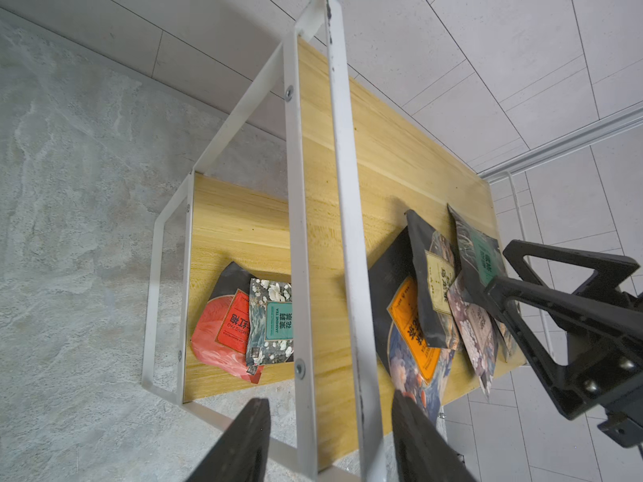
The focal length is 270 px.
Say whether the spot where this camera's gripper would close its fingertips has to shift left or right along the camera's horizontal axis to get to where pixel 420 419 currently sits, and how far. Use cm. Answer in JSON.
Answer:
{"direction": "right", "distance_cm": 2.4}

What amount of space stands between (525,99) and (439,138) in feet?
0.548

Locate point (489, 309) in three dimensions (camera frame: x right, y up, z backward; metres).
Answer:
(0.134, -0.052, -0.206)

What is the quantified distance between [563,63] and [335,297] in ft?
2.000

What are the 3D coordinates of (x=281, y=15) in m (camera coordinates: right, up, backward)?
(-0.056, 0.302, -0.402)

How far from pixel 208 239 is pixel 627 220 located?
816 millimetres

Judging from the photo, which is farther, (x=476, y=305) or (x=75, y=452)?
(x=75, y=452)

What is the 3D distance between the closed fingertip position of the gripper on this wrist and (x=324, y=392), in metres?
0.013

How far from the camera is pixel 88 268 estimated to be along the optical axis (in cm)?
32.9

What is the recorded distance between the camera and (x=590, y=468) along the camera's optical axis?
0.531 m

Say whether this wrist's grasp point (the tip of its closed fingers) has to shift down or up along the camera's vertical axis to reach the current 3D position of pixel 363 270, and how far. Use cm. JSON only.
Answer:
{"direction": "up", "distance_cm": 4.4}

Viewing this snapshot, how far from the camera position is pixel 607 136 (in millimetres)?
582

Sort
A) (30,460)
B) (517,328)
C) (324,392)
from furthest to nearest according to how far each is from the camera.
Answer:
1. (30,460)
2. (517,328)
3. (324,392)

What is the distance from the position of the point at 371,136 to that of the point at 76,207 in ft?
1.194

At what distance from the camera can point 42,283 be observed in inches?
11.86

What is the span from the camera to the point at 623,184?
56.0cm

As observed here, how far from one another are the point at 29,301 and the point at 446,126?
28.38 inches

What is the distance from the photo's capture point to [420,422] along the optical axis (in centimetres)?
7.2

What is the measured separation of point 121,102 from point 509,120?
712 millimetres

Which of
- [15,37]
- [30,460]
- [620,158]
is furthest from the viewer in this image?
[620,158]

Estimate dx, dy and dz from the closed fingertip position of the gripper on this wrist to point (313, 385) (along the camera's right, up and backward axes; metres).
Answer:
(-0.007, 0.002, -0.010)

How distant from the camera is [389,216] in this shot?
0.549ft

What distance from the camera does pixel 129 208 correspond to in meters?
0.371

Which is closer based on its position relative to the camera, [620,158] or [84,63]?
[84,63]

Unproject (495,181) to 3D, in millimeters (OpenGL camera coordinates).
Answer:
(503, 158, -760)

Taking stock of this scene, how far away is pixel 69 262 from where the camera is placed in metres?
0.320

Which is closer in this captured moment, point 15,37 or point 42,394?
point 42,394
